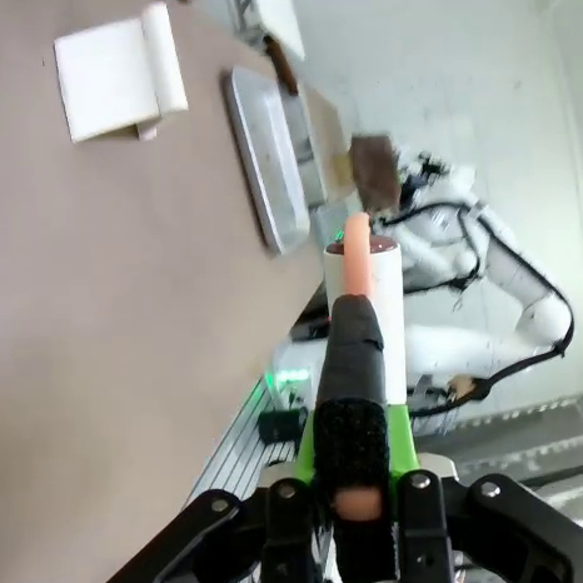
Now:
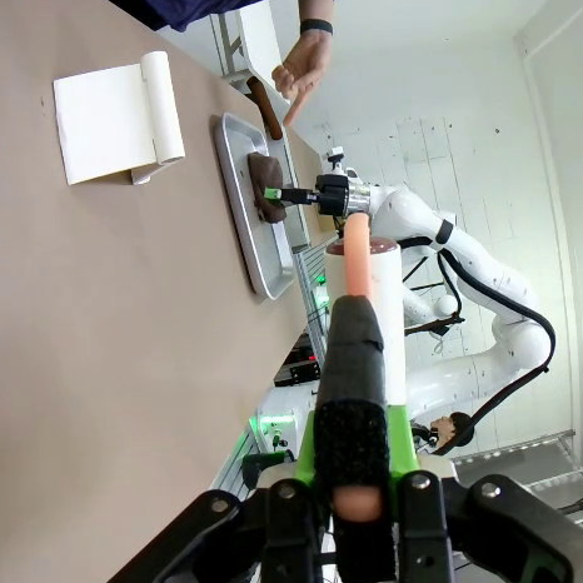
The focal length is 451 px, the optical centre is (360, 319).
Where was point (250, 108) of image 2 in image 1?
[264, 64]
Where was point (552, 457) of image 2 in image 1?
[570, 418]
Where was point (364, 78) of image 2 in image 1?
[381, 34]
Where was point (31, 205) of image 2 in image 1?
[34, 163]
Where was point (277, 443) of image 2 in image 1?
[292, 400]
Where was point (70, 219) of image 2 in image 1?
[74, 175]
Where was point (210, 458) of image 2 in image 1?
[221, 411]
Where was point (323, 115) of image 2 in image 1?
[339, 72]
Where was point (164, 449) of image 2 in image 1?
[173, 402]
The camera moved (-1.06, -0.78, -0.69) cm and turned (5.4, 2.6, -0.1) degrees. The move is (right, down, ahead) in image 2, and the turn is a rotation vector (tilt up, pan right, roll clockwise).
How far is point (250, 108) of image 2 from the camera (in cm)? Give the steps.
Match in image 1: (264, 64)
Lens distortion: too large to triangulate
Depth by eye: about 102.0 cm
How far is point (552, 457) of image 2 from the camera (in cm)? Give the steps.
Match in image 1: (570, 418)
Lens distortion: too large to triangulate
Depth by eye: about 419.7 cm
